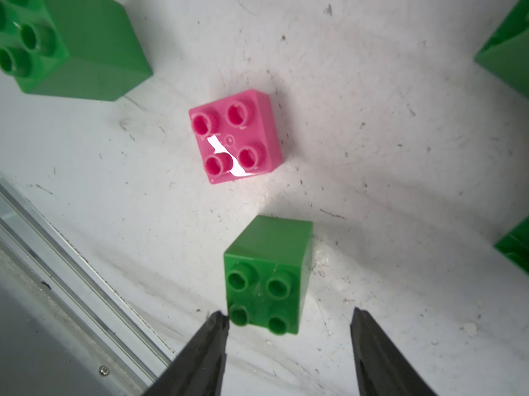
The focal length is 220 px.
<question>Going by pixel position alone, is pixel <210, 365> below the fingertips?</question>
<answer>yes</answer>
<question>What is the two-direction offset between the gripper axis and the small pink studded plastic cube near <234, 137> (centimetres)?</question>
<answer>left: 2.4 cm and up: 6.8 cm</answer>
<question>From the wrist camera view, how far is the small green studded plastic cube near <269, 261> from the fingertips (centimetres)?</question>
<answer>about 3.0 cm</answer>
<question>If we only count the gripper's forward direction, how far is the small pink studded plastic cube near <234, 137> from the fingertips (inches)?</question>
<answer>about 1.2 in</answer>
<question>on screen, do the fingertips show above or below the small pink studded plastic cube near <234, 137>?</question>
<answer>below</answer>
